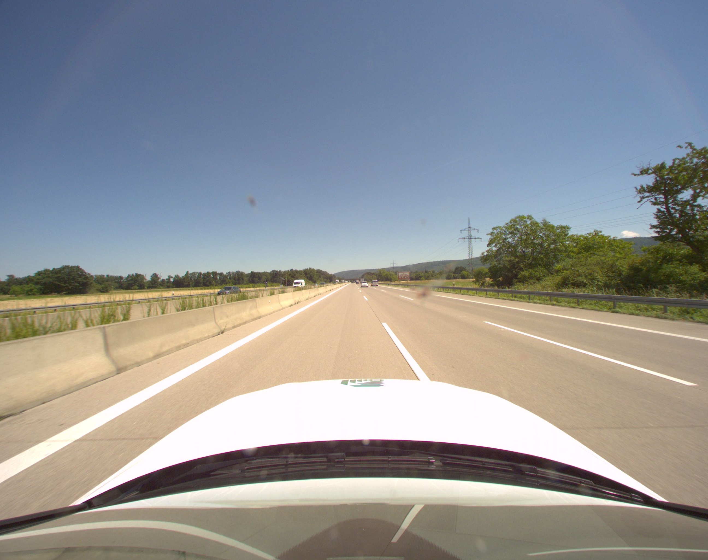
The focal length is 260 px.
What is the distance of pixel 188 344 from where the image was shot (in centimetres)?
647

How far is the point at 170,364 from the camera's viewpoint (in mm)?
5060

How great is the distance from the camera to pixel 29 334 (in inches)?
175

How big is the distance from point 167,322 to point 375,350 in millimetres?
4796

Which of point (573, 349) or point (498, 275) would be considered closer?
point (573, 349)

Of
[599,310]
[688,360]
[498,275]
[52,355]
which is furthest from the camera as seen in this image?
[498,275]

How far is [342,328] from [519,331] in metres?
5.32

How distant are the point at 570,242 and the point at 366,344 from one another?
1552 inches

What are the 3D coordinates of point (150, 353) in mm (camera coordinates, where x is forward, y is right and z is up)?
(5329, -4194, -1480)

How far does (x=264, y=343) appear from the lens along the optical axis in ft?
21.9

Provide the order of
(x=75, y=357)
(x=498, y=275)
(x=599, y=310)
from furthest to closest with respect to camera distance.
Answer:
(x=498, y=275)
(x=599, y=310)
(x=75, y=357)

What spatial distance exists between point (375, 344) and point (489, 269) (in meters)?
39.0

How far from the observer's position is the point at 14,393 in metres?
3.20

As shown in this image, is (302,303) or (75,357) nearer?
(75,357)

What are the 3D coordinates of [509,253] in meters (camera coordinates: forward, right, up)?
(37.52, 21.26, 3.43)

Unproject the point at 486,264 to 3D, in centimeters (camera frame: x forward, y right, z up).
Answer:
(4273, 2062, 231)

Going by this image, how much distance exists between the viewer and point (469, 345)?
6132 mm

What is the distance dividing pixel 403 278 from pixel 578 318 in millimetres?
66913

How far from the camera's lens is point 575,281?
2360cm

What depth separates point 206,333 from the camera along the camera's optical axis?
24.0 ft

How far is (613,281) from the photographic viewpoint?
69.3 ft

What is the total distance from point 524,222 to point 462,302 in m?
25.0

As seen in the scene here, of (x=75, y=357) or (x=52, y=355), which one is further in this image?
(x=75, y=357)
